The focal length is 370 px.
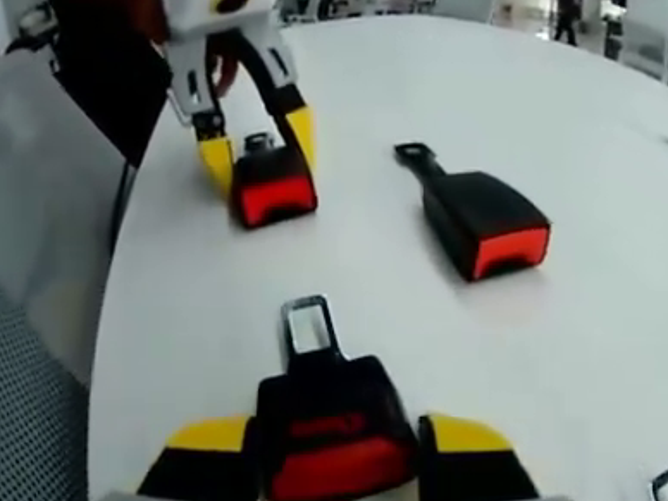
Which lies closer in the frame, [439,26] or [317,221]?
[317,221]

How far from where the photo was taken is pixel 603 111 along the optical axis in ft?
1.245

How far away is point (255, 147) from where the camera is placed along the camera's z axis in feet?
1.038

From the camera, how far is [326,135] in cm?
33.3

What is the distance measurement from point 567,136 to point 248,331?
352 mm

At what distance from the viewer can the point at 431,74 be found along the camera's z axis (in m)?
0.492

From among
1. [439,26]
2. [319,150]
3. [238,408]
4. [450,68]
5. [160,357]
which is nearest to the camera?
[238,408]

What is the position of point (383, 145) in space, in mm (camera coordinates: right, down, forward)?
(43, -91, 304)

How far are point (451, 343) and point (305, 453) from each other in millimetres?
84

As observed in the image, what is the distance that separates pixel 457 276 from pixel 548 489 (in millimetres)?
114

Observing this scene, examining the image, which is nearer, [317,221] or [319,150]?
[317,221]

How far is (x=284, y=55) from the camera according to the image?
0.250 meters

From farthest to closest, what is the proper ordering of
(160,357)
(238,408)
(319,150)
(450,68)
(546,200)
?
(450,68) > (319,150) > (546,200) > (160,357) > (238,408)

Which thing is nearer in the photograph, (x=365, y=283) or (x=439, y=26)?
(x=365, y=283)

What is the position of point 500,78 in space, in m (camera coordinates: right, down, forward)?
(0.259, -0.269, 0.479)

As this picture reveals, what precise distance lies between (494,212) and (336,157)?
159 mm

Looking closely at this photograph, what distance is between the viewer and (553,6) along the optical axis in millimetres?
4066

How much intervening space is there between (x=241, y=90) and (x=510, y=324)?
516 millimetres

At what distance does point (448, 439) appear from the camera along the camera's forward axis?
0.292 ft

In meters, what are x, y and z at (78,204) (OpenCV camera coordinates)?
(-0.209, -0.040, 0.243)

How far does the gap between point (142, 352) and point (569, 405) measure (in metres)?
0.200

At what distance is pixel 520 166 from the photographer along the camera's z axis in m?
0.264

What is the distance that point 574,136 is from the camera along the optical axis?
1.010ft
